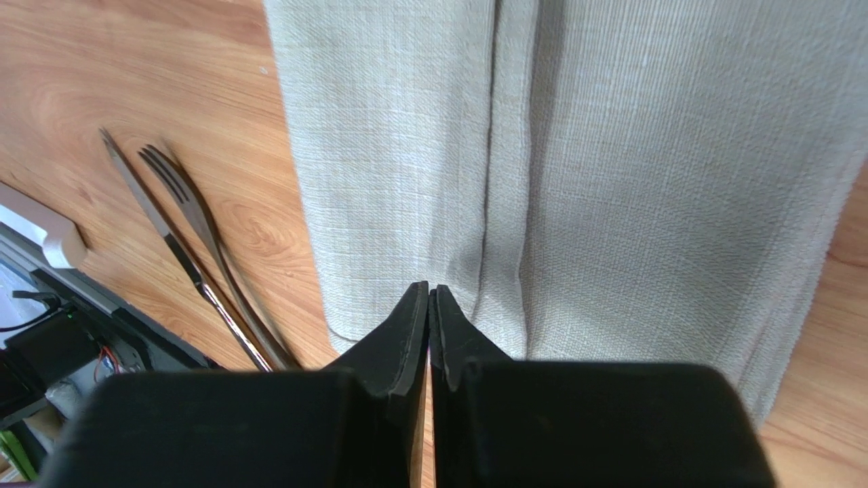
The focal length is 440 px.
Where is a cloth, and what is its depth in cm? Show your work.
Position in the image: (583, 160)
Edge pixels: (304, 210), (839, 210)
Size in the image = 839 - 304 = 535 px
True size ≈ 15.5 cm
Distance = focal length × true size / size in the image = 440 × 15.5 / 535 = 12.7 cm
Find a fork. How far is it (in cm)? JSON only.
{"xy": [170, 171], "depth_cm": 23.5}
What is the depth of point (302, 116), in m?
0.149
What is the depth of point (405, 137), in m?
0.141
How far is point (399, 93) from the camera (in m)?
0.135
